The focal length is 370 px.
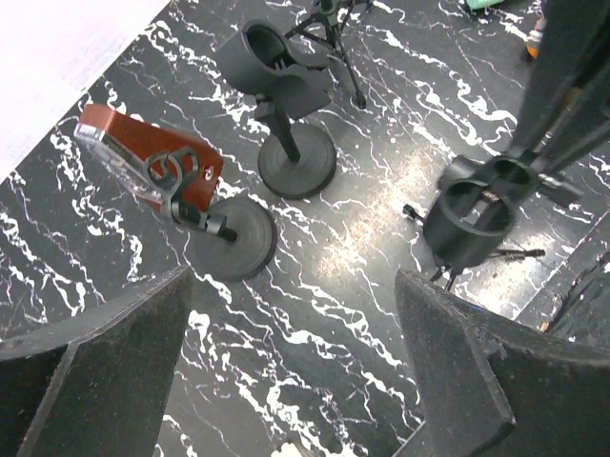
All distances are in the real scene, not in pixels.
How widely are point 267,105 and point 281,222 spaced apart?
0.201 metres

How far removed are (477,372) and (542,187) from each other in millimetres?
146

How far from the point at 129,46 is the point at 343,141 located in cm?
40.3

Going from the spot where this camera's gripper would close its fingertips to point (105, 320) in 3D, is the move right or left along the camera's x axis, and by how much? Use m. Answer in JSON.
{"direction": "left", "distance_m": 0.045}

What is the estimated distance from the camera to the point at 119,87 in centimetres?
60.4

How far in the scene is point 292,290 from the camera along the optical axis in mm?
495

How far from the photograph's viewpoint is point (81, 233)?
0.567 m

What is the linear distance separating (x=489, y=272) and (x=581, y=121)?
1.069 ft

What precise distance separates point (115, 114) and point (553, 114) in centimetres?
35.6

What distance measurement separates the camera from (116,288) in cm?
54.0

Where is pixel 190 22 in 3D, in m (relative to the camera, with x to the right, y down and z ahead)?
(-0.176, -0.342, 0.604)

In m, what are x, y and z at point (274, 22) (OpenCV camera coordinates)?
(-0.037, -0.326, 0.576)

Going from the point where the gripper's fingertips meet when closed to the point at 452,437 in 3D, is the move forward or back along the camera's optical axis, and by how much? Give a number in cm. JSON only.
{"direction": "back", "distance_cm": 5.3}

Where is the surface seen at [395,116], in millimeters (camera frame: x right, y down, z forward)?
(134, -159, 514)

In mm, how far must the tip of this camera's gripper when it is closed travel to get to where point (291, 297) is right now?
351

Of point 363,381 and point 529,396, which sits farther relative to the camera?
point 363,381

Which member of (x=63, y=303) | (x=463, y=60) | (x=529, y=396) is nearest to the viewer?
(x=529, y=396)

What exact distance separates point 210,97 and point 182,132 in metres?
0.069

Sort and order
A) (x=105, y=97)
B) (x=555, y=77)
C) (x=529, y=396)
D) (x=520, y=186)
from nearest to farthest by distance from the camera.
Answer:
(x=529, y=396) < (x=555, y=77) < (x=520, y=186) < (x=105, y=97)

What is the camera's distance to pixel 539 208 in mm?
460

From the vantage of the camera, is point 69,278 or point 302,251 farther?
point 69,278

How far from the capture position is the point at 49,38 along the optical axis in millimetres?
529

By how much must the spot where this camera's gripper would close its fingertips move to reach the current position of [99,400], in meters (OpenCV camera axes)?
(-0.042, 0.019, -0.068)

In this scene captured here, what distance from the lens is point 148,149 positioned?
0.405m

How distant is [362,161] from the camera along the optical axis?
1.674 ft

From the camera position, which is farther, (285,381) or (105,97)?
(105,97)

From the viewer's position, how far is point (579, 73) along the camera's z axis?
157mm
